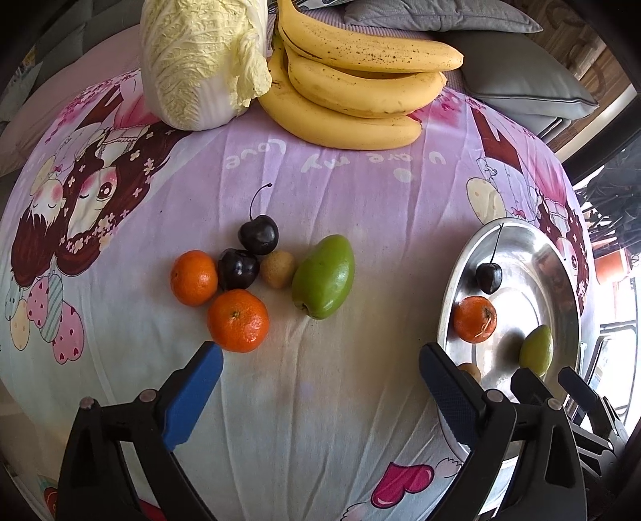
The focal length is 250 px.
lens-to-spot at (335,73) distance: 15cm
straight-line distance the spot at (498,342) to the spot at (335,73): 28cm
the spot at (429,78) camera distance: 16cm
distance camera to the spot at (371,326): 17cm
